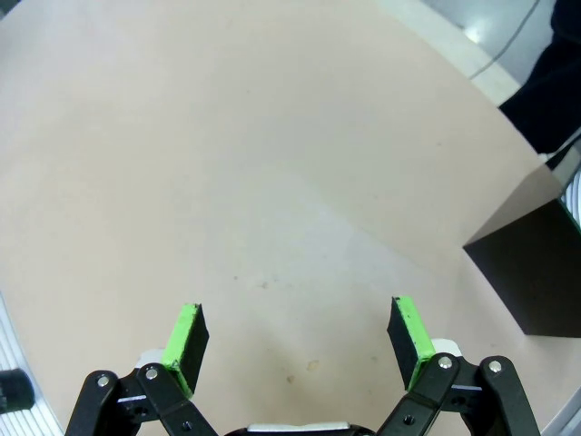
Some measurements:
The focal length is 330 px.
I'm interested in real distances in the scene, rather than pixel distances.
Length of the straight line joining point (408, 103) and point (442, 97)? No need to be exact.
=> The distance is about 4 cm.
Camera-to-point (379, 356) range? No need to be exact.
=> Looks like 25 cm.
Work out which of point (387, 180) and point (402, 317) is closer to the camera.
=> It looks like point (402, 317) is nearer.
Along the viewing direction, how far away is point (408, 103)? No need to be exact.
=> Approximately 30 cm.
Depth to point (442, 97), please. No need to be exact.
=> Roughly 30 cm.
